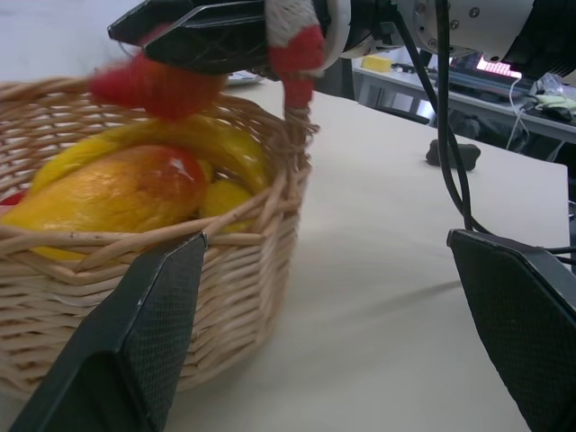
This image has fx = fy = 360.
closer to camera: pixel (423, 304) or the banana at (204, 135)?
the banana at (204, 135)

